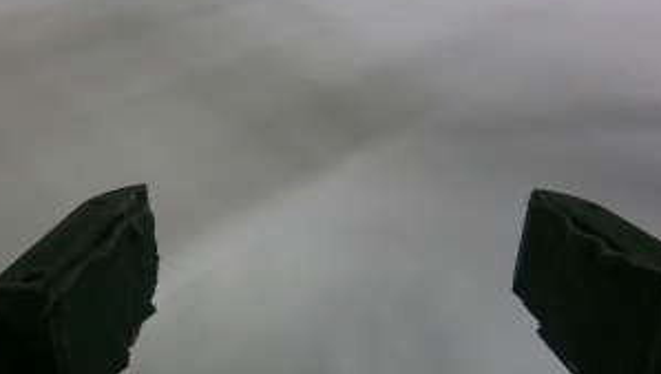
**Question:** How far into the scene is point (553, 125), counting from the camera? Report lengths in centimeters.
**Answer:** The camera is 27.5 cm from point (553, 125).

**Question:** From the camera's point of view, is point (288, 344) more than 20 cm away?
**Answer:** no

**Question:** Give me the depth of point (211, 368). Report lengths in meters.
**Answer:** About 0.158 m from the camera.

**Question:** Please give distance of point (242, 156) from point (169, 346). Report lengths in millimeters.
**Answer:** roughly 99 mm

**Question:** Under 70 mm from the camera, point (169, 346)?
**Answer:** no

